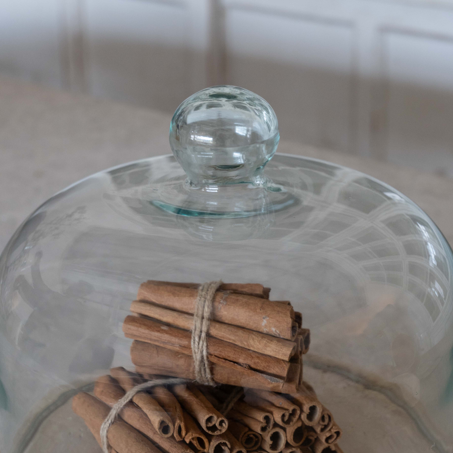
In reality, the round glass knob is 0.047m wide.
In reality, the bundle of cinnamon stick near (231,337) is 0.042m wide.
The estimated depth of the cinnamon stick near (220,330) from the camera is 0.410m.
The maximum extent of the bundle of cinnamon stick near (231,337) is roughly 0.081m.
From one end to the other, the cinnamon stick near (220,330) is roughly 0.075m.
